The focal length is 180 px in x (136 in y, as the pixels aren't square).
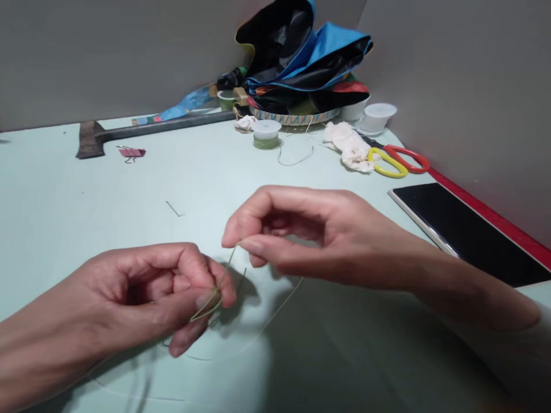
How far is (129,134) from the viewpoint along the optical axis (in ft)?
1.023

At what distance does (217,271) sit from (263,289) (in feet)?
0.258

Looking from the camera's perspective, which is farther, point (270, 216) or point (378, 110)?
point (378, 110)

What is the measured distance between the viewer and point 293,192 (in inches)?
3.95

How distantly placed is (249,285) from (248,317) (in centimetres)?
3.3

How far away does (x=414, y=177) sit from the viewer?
29.6 cm

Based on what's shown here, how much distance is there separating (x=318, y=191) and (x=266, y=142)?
0.246 m

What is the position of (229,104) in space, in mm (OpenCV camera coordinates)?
(-95, -276, 361)

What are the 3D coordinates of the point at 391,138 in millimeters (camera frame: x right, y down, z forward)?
(210, -166, 353)

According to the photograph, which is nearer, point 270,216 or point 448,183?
point 270,216

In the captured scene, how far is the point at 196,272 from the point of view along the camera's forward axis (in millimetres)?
107

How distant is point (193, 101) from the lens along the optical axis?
0.350 metres

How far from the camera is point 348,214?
9.5 cm

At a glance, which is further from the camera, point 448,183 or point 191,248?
point 448,183

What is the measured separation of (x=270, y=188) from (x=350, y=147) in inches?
10.19

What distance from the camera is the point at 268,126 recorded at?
289 mm

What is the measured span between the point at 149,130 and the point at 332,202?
0.397 m

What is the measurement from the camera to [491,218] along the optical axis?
0.268 metres

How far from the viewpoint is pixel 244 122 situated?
13.06 inches

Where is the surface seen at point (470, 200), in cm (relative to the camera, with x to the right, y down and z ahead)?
(27.1, -1.1, 28.1)

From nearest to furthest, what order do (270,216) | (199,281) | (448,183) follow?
(199,281)
(270,216)
(448,183)

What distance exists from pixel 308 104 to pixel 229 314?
0.418m

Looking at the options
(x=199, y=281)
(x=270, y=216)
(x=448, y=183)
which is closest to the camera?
(x=199, y=281)
